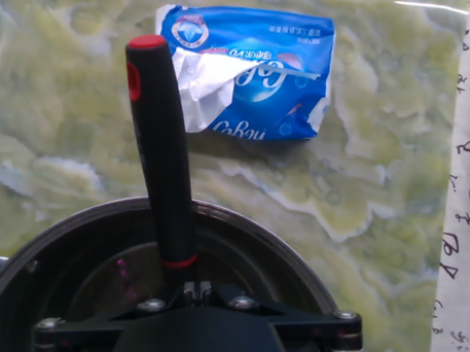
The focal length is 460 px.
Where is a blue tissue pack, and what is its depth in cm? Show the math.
Location: (277, 109)
Endpoints: (236, 134), (247, 8)
Size in the image = √((247 - 236)² + (134 - 8)²) = 126 px
True size ≈ 10.4 cm
Distance = focal length × true size / size in the image = 460 × 10.4 / 126 = 38.0 cm
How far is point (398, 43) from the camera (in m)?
0.420
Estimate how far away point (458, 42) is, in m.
0.423
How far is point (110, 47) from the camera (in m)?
0.410
